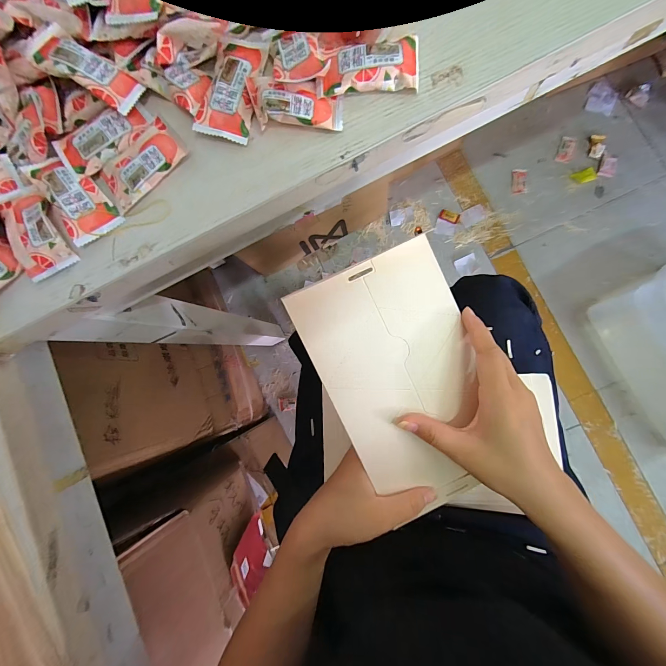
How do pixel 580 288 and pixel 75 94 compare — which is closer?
pixel 75 94

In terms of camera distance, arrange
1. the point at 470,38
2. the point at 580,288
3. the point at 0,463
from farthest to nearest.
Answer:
the point at 580,288 → the point at 0,463 → the point at 470,38

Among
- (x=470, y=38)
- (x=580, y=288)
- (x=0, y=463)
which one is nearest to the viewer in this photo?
(x=470, y=38)

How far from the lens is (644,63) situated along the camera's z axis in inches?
34.50

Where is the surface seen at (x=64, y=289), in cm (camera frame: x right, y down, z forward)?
(-21.4, -3.5, 24.6)

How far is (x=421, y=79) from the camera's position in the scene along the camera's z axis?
0.219 m

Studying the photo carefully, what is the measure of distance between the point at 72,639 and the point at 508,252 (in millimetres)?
1051

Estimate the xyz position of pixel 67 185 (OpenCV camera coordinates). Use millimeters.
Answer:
(-202, -112, 234)

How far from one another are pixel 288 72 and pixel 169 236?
0.142 metres

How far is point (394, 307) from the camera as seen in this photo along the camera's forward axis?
245 mm

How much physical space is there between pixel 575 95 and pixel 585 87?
2.6 centimetres

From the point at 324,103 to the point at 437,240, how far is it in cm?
78.7

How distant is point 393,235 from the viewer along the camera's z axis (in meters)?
0.942

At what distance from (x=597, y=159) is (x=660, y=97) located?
0.241m

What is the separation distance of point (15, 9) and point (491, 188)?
0.986 meters

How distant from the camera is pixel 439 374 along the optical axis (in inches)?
9.99

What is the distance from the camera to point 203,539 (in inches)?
19.28

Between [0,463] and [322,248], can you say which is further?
[322,248]

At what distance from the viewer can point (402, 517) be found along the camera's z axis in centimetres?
24.3

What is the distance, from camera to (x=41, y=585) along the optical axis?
0.229 meters

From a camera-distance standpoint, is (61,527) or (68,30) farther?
(61,527)

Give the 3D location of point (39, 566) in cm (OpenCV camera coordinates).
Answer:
(-22.1, 17.6, 23.3)

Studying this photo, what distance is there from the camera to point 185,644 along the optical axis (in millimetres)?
401
